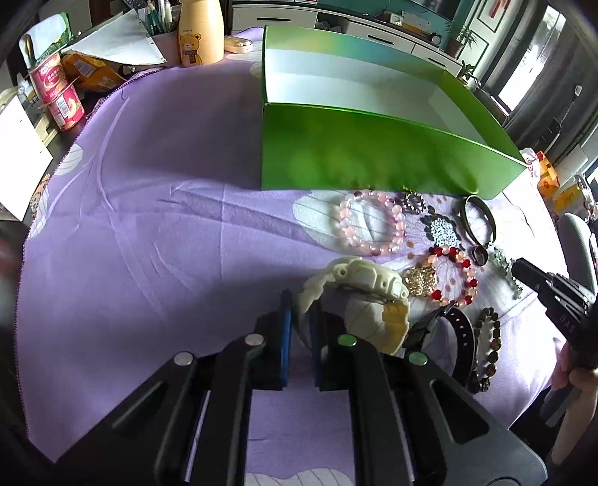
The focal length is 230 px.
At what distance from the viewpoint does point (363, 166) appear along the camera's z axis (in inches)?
5.85

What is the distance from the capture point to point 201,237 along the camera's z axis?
139mm

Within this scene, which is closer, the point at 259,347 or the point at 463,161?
the point at 259,347

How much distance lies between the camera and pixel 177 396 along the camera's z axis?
1.82 inches

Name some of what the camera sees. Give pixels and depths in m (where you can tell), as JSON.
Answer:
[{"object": "red bead bracelet", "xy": [453, 276]}, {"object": "gold brooch", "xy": [420, 280], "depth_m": 0.136}, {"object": "metal bangle", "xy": [480, 221]}, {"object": "white box", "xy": [18, 157]}, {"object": "pink bead bracelet", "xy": [373, 228]}, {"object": "snack bag", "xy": [89, 71]}]

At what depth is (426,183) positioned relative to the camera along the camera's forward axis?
0.17 metres

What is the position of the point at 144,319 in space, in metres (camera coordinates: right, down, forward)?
(-0.094, 0.050, 0.110)

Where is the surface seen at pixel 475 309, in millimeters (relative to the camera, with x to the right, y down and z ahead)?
(152, 62, 147)

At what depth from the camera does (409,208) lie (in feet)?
0.58

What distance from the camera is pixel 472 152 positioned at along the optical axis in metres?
0.13

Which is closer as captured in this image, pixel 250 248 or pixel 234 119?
pixel 250 248

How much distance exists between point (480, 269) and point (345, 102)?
0.759ft

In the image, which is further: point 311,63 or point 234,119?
point 311,63

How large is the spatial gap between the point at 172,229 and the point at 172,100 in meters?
0.17

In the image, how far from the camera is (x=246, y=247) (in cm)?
14.1

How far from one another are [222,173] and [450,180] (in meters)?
0.19

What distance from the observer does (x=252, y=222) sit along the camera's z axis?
0.15 m

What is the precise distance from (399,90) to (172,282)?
14.72 inches
